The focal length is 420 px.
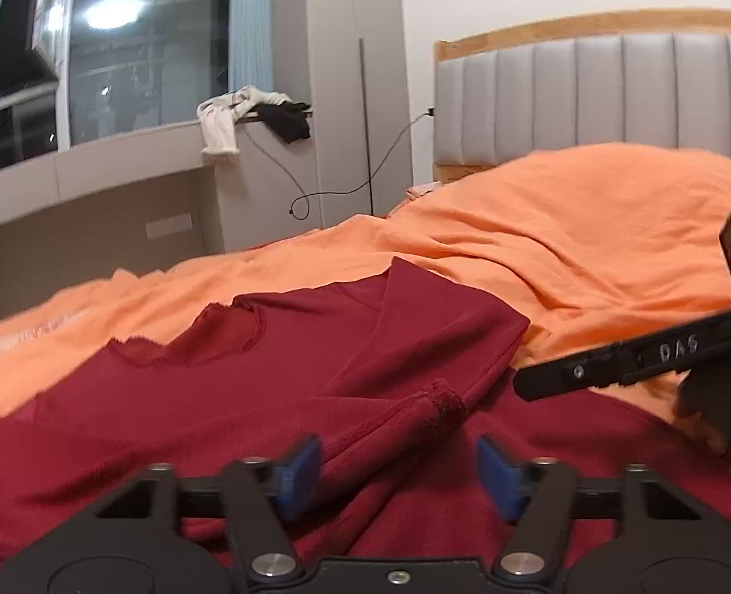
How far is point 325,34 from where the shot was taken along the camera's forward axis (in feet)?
5.869

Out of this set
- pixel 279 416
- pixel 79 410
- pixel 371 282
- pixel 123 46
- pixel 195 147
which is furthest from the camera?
pixel 123 46

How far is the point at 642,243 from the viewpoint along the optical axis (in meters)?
0.511

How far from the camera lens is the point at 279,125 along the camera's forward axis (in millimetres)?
1775

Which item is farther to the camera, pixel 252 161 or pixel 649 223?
pixel 252 161

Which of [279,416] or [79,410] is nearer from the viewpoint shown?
[279,416]

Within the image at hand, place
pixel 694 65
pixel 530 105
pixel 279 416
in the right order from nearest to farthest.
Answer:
pixel 279 416 < pixel 694 65 < pixel 530 105

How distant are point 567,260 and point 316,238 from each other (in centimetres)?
40.4

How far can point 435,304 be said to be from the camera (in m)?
0.395

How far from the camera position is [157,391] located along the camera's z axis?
0.309 metres

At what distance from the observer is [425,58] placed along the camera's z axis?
1926mm

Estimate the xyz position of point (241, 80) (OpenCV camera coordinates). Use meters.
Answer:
(-0.695, -1.203, 2.054)

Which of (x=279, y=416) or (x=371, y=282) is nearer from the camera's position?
(x=279, y=416)

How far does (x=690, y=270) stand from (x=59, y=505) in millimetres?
660

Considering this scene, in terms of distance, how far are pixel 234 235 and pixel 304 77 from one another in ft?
2.753

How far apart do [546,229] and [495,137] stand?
964mm

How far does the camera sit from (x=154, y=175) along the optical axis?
1.570 metres

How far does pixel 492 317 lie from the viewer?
35.5cm

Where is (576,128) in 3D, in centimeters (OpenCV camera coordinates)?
(62.5, -53.2, 111.1)

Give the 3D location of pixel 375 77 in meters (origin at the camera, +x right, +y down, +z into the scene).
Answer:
(0.029, -1.132, 1.975)

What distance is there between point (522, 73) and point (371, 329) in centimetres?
125.3

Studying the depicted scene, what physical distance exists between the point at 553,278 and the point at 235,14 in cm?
235.8

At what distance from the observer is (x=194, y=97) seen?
7.518 ft
